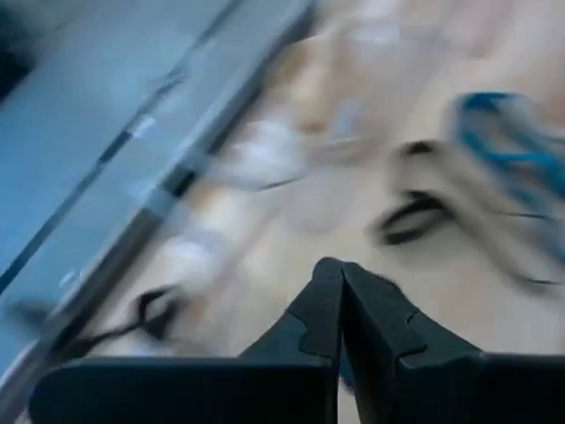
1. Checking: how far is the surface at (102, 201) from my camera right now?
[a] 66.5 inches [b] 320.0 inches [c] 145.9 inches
a
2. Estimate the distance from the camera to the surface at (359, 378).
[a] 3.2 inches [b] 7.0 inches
a
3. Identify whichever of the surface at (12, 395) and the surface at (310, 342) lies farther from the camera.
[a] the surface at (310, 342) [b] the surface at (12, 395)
b
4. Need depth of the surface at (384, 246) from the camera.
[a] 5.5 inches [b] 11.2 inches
b
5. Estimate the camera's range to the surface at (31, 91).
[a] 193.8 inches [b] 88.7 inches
b
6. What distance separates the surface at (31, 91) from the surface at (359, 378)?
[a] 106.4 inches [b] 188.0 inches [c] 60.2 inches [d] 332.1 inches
a
